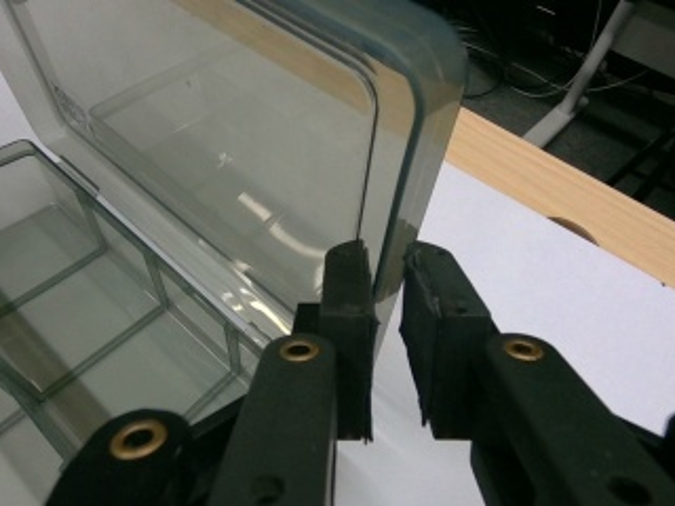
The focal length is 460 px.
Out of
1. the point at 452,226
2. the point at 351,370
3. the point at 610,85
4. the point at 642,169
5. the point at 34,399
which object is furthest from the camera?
the point at 610,85

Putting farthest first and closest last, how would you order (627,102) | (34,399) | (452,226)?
1. (627,102)
2. (452,226)
3. (34,399)

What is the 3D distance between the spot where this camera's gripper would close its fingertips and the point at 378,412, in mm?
104

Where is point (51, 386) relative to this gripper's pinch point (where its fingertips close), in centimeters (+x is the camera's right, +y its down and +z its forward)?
(-12.8, 4.7, 7.6)

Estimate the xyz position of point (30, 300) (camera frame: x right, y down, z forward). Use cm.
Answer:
(-14.1, 2.2, 21.0)

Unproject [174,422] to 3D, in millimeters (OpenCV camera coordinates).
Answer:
(-21, 22, 59)

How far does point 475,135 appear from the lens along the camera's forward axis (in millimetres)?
363

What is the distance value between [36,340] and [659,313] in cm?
30.7

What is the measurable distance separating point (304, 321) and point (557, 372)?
42 mm

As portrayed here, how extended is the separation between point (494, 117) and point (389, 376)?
4.647 ft

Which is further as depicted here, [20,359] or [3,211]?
[3,211]

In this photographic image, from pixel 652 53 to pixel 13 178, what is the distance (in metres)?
1.536

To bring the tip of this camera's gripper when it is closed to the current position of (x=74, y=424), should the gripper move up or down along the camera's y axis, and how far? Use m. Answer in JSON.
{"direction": "down", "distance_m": 0.059}

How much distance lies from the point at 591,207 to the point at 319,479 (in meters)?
0.339

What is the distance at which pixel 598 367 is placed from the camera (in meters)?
0.221

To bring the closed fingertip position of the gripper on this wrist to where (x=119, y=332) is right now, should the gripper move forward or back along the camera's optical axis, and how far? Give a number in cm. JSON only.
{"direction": "forward", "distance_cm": 9.4}

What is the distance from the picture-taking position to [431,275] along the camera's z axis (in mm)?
90

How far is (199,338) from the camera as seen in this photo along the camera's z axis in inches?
8.16

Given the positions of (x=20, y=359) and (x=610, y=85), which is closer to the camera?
(x=20, y=359)

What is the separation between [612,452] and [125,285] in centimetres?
21.4

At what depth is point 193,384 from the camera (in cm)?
19.5

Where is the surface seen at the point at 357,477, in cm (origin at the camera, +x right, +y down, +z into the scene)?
(0.8, 8.9, 18.0)

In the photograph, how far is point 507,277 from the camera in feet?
0.818

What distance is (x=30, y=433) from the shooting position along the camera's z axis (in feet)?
0.578

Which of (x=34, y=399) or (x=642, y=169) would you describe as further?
(x=642, y=169)

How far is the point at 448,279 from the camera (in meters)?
0.089

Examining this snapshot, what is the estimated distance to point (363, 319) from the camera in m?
0.075
